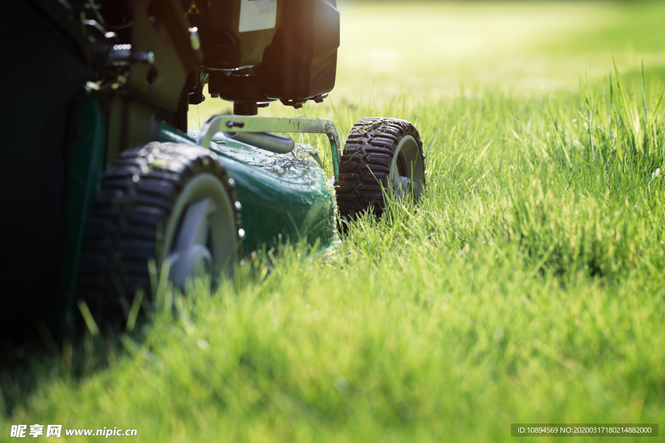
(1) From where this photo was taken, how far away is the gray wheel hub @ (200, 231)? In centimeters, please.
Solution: 113.5
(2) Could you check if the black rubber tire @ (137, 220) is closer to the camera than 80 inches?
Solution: yes
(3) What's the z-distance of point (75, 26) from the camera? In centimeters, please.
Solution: 108.9
